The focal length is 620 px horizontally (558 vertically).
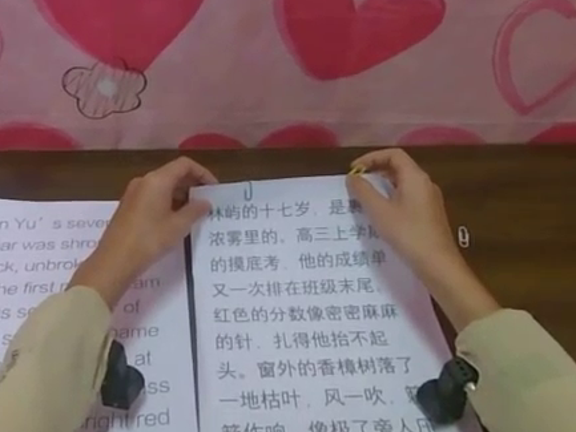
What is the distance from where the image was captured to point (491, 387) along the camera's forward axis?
1.464 feet

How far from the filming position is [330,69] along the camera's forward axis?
2.067ft

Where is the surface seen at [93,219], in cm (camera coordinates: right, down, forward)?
(-19.6, 0.5, 60.9)

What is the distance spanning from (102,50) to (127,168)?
0.550ft

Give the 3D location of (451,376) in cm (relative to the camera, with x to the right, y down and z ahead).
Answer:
(11.3, 12.3, 47.5)

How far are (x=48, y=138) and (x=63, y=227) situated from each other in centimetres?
13.5

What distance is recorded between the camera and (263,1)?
0.557m

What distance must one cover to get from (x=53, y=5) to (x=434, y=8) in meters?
0.353

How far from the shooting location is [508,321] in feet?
1.525

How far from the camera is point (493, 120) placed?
0.720m

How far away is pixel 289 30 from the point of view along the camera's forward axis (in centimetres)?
58.7

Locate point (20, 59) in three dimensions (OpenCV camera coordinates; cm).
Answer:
(-26.2, -16.9, 56.3)

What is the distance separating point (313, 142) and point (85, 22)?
0.994ft

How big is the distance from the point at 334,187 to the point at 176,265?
170mm

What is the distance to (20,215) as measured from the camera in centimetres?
59.1

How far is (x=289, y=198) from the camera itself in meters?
0.590

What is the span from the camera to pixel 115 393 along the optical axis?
0.448 m

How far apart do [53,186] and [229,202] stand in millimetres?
199
